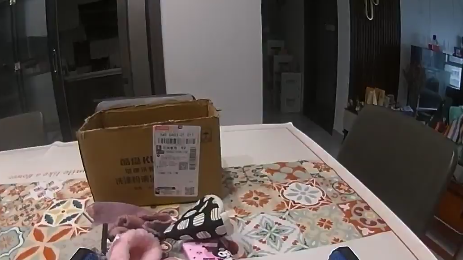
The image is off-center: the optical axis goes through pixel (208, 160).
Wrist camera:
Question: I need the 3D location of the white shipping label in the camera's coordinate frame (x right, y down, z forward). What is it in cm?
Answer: (-5.8, -4.1, 42.4)

